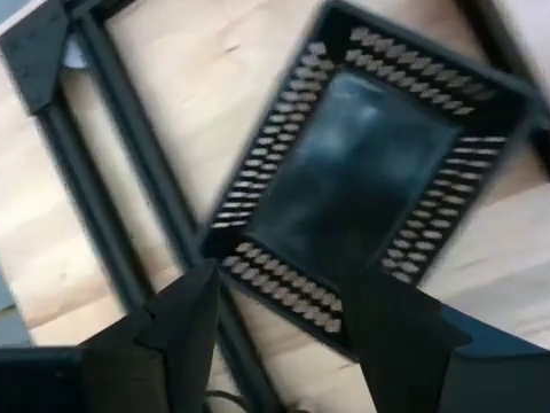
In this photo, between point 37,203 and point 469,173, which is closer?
point 469,173

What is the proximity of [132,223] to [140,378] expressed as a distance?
23.9cm

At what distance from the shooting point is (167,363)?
59 mm

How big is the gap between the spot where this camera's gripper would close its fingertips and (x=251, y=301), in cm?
16.0

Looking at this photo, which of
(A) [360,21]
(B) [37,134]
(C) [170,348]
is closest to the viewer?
(C) [170,348]

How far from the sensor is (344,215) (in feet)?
0.800

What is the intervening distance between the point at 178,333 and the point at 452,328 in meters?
0.048

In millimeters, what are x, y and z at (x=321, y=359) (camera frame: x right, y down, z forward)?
(31, 106, 258)

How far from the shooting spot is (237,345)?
0.253 meters

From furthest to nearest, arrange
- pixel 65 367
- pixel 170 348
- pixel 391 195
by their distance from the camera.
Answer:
pixel 391 195, pixel 170 348, pixel 65 367

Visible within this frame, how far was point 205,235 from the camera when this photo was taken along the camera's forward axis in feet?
0.708

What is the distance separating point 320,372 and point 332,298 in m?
0.061

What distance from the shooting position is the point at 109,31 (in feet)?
0.849

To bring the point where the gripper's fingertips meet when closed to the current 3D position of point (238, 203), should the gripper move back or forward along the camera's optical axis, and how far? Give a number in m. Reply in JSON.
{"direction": "forward", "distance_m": 0.121}

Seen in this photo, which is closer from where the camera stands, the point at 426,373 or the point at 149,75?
the point at 426,373

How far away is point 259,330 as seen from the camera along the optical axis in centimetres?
26.3

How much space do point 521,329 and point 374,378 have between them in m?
0.200

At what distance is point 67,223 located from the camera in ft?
0.905

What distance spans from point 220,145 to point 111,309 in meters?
0.152

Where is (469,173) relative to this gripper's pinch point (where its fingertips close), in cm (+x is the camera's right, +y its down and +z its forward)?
(9.9, -3.7, 9.1)

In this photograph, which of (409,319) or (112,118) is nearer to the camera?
(409,319)

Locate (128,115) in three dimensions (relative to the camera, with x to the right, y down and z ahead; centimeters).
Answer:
(-10.1, -6.3, 24.8)

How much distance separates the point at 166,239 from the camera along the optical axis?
252 millimetres

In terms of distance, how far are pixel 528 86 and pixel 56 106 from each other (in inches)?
11.09

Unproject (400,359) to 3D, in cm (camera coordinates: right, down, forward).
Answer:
(2.4, 3.0, 7.5)

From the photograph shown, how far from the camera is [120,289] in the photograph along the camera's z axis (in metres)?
0.256

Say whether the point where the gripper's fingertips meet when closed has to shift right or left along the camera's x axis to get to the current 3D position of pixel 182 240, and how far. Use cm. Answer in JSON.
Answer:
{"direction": "left", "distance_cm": 6.5}
